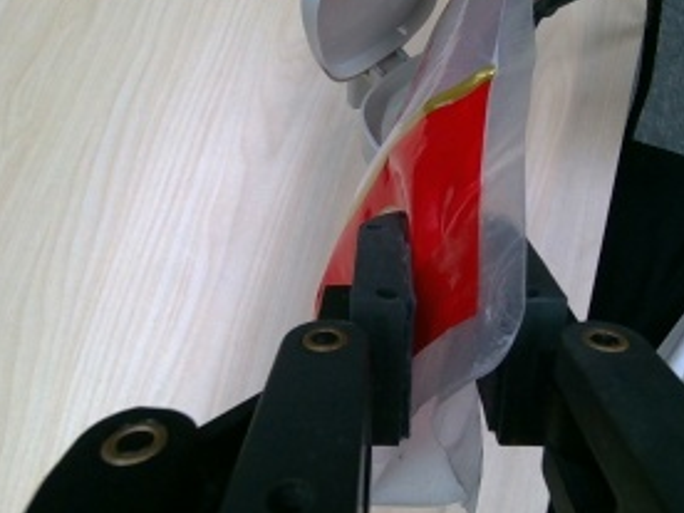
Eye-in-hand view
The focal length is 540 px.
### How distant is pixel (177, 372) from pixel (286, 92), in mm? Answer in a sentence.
Taking depth into account, pixel (286, 92) and pixel (177, 372) are 212 mm apart.

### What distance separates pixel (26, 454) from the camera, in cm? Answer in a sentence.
From the lens, pixel (26, 454) is about 36.3 cm away.

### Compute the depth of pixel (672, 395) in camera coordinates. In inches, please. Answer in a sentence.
Looking through the camera, pixel (672, 395) is about 2.4 in away.

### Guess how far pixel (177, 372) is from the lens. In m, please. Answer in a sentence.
Seen from the camera, pixel (177, 372) lies at a depth of 0.366 m.

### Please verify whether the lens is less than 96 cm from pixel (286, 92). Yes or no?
yes

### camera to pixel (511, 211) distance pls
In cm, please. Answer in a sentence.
Pixel (511, 211) is at a depth of 8.8 cm.

